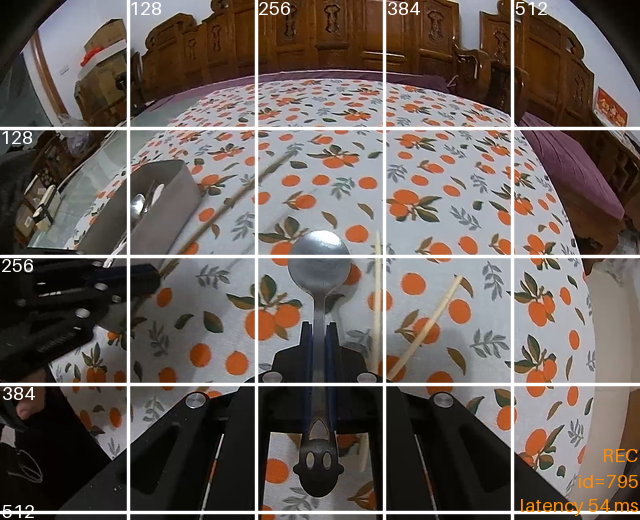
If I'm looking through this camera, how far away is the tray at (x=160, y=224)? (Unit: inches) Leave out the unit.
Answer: 8.6
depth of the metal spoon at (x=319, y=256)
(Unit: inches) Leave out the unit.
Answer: 6.2
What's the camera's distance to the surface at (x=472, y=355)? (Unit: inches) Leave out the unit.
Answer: 6.1
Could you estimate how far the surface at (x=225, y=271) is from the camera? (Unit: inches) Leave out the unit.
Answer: 8.5
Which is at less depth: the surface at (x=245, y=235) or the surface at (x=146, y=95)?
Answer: surface at (x=245, y=235)
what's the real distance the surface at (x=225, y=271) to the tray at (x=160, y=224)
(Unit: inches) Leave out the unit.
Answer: 3.7
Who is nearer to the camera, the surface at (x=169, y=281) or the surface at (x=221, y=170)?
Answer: surface at (x=169, y=281)
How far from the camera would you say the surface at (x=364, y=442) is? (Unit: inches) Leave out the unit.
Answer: 5.3
